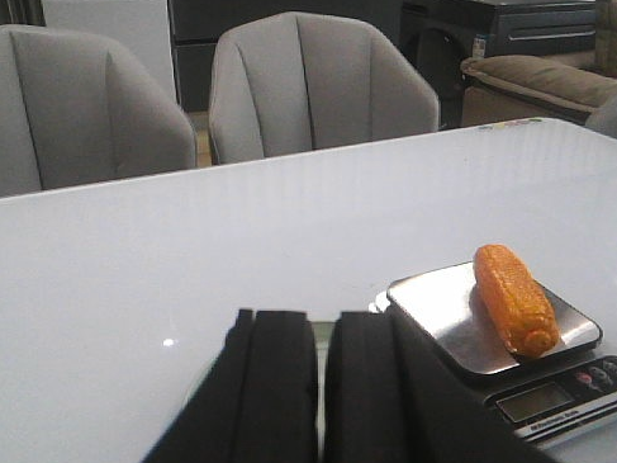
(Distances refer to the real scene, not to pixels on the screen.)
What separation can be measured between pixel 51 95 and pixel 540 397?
3.080 feet

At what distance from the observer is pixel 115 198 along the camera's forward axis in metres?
0.832

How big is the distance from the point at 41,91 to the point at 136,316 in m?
0.650

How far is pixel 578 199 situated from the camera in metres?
0.818

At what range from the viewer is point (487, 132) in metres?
1.076

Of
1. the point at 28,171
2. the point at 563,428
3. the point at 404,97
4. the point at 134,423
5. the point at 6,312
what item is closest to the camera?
the point at 563,428

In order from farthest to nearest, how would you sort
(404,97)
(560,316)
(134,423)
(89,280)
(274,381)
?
(404,97)
(89,280)
(560,316)
(134,423)
(274,381)

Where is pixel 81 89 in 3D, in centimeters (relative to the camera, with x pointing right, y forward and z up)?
(-39.1, 107.9, 24.5)

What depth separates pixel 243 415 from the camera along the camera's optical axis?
8.4cm

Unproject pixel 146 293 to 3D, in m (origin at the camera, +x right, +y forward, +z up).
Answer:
(-0.161, 0.625, -0.061)

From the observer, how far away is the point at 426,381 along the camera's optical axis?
0.089 m

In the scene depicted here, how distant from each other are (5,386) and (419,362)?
1.622ft

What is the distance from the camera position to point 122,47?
1.124 meters

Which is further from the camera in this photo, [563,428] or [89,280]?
[89,280]

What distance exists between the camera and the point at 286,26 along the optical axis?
1.260m

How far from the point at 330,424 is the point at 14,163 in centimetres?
110.7

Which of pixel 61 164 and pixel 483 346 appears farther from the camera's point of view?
pixel 61 164

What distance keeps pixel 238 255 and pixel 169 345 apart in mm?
164

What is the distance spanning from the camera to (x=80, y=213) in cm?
79.0

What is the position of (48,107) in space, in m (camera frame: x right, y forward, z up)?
(-0.446, 1.078, 0.214)

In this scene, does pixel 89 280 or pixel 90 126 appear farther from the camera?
pixel 90 126

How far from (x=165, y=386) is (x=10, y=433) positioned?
0.364 ft

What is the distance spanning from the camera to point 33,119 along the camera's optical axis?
3.541 ft
